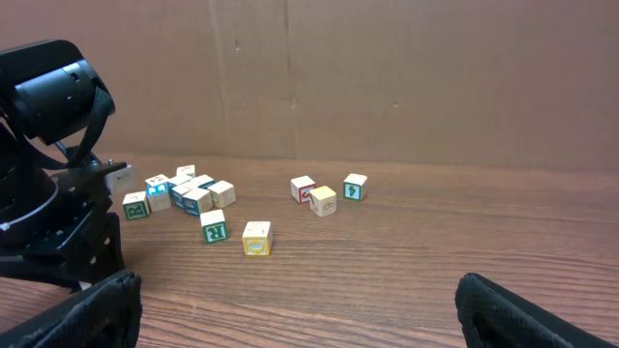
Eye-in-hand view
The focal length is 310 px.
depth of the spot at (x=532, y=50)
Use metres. 0.486 m
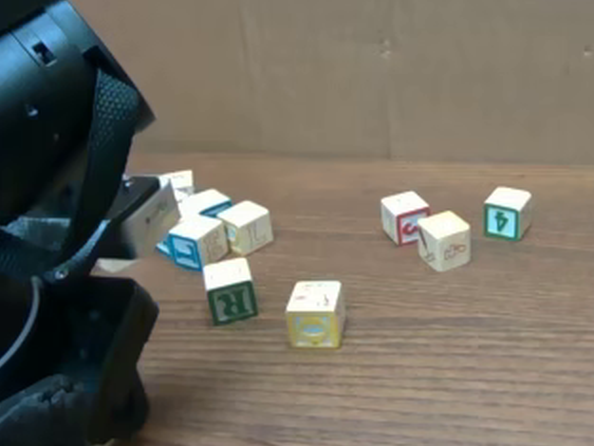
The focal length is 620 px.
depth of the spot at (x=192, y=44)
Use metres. 0.669 m
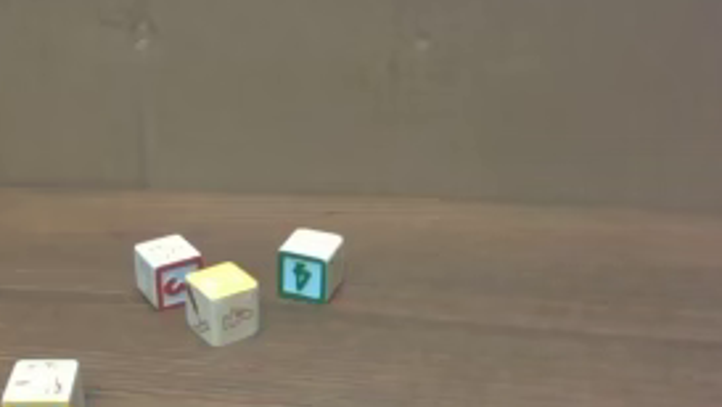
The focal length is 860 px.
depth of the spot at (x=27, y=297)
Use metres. 0.478 m
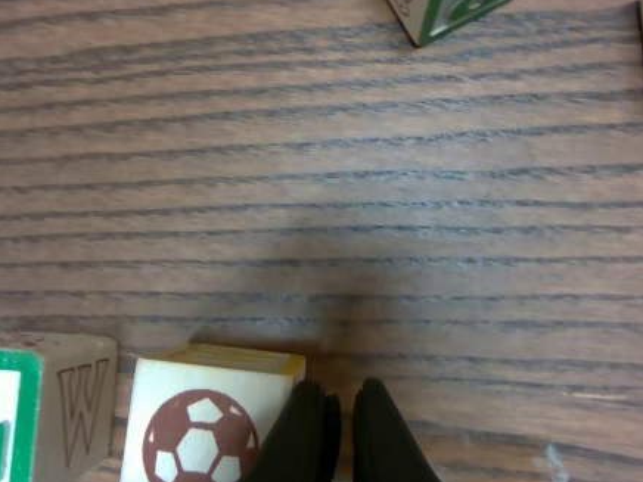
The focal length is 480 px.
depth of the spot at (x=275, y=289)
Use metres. 0.118 m
